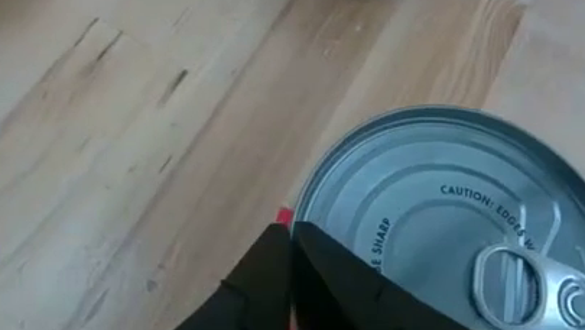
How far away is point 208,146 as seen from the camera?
0.132m

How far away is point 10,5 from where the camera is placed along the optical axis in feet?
0.442

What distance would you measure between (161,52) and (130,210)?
0.049 m

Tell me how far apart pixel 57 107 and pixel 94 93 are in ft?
0.037

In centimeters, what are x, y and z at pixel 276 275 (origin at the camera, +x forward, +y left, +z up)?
(7.7, 0.3, -1.8)

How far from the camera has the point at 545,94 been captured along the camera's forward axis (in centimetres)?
15.6

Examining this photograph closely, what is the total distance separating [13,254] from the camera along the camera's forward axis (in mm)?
115

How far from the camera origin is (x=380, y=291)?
7.3cm

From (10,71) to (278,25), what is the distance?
0.081 metres

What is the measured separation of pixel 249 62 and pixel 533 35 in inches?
3.81

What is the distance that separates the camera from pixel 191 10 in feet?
0.473

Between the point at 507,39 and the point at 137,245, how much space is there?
134 millimetres

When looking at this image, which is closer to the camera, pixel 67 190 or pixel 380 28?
pixel 67 190

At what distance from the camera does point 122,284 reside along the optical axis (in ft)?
0.386

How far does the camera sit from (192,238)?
124 millimetres

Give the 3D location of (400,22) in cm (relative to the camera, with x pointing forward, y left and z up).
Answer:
(15.6, -3.5, 4.6)

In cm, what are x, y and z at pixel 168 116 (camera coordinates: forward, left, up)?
(13.3, 3.6, 1.4)

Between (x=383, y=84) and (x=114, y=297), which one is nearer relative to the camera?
(x=114, y=297)

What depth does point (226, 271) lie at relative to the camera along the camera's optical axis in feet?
0.405
